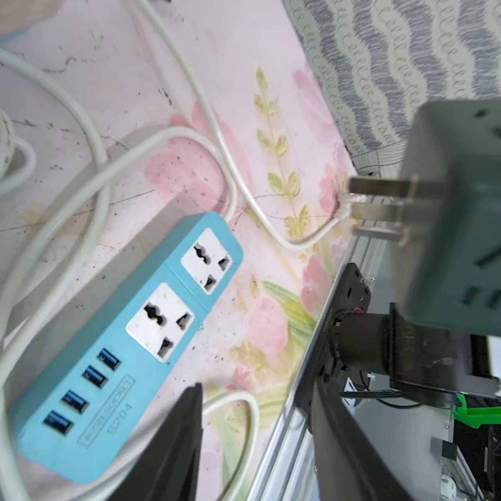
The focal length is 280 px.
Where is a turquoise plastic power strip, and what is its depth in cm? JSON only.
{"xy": [76, 414], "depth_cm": 13.8}
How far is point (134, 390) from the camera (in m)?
0.159
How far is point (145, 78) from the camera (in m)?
0.217
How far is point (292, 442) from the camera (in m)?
0.292
